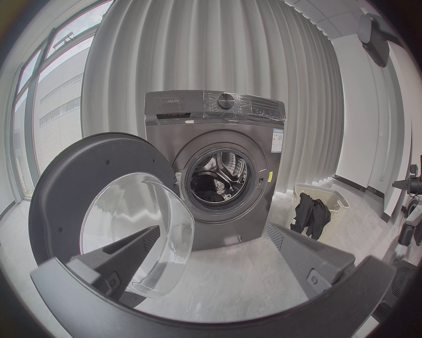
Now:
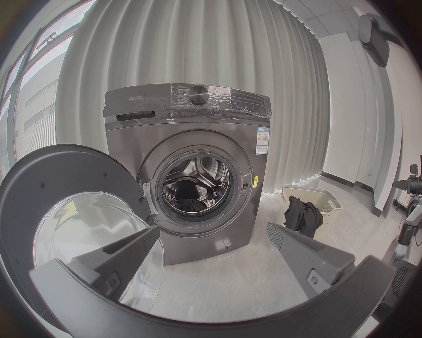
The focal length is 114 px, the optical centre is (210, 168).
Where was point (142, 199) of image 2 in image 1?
[175, 185]
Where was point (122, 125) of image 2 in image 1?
[160, 123]
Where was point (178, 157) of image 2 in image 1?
[207, 152]
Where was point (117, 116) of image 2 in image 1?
[157, 115]
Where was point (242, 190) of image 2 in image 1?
[258, 184]
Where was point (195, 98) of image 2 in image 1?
[223, 103]
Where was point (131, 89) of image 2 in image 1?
[170, 93]
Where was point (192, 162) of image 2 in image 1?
[212, 159]
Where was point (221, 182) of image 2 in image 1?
[237, 178]
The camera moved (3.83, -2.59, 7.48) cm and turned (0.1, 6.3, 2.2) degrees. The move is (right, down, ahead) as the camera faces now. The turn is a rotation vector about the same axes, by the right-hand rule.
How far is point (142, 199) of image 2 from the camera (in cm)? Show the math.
Same point in image 1: (175, 185)
Lens distortion: too large to triangulate
Depth by eye ≈ 31.1 cm
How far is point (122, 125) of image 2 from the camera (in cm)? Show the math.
Same point in image 1: (160, 123)
Lens distortion: too large to triangulate
Depth by eye ≈ 27.0 cm
